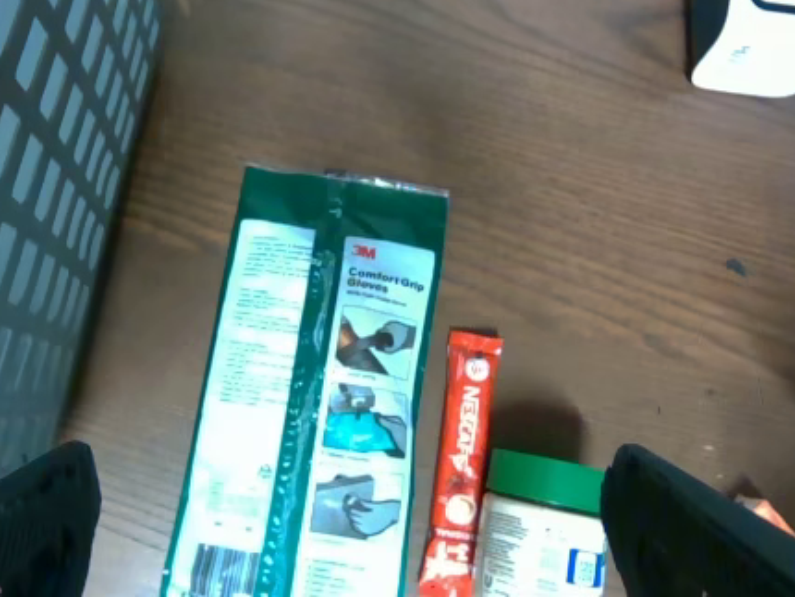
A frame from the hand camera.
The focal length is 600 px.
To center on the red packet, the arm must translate right.
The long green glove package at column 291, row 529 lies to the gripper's left.
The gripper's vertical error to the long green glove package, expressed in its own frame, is 212 millimetres down.
